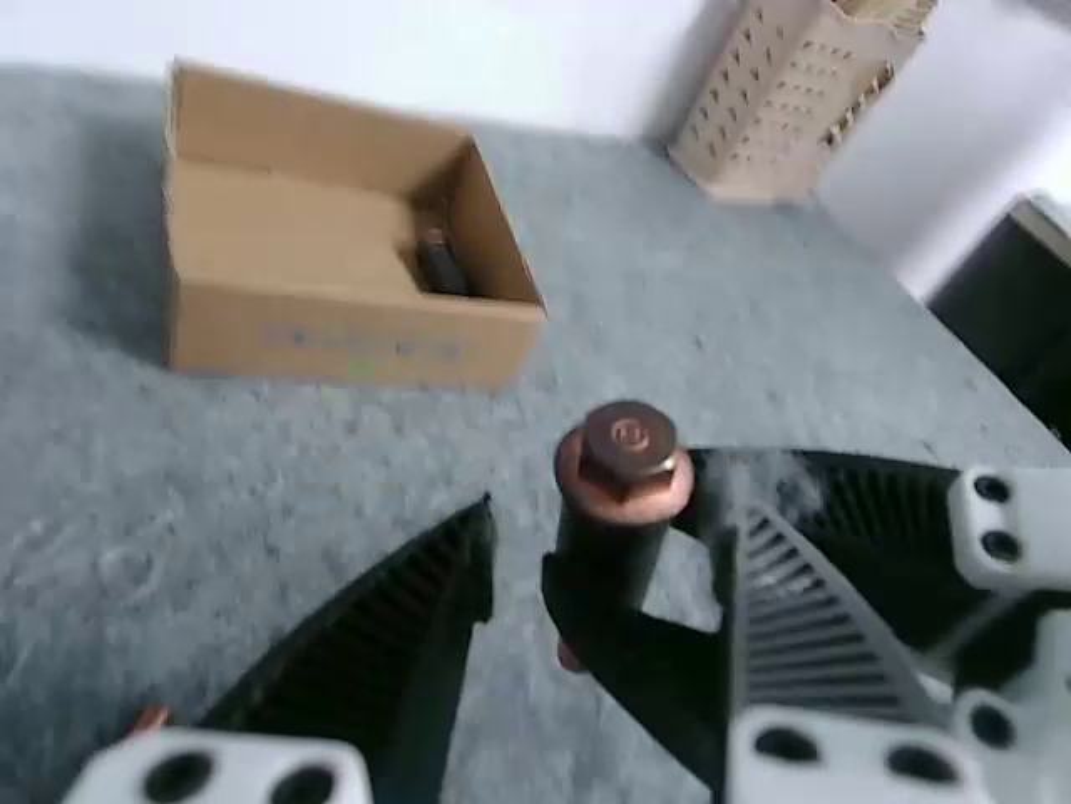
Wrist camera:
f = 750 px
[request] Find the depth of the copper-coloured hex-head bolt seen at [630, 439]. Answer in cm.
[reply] The copper-coloured hex-head bolt seen at [630, 439] sits about 11.2 cm away.
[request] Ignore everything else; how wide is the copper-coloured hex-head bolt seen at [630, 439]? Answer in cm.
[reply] Roughly 1.4 cm.
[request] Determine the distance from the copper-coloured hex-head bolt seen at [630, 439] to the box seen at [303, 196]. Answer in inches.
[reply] I get 13.2 in.
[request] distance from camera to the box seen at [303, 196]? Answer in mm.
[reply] It's about 397 mm away.
